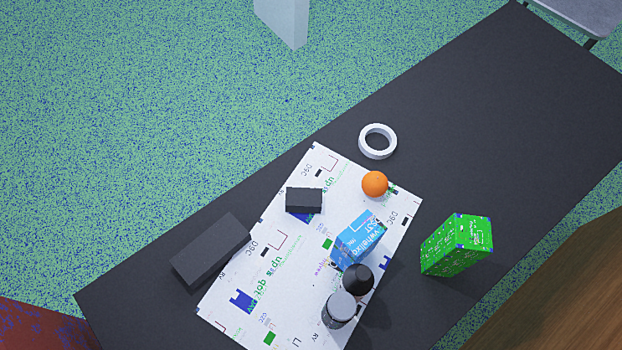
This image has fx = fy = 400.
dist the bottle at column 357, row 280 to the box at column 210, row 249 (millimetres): 355
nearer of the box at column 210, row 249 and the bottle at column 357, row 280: bottle
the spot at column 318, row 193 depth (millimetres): 1001
